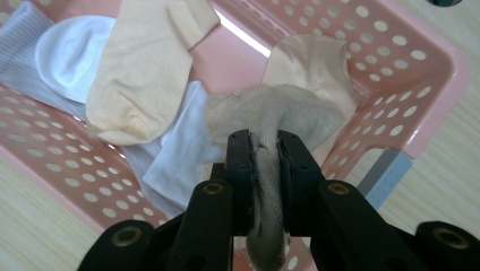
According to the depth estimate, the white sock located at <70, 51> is 21.1 cm from the camera.
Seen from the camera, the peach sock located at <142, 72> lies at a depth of 20.3 cm.
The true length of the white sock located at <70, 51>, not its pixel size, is 7.0 cm.
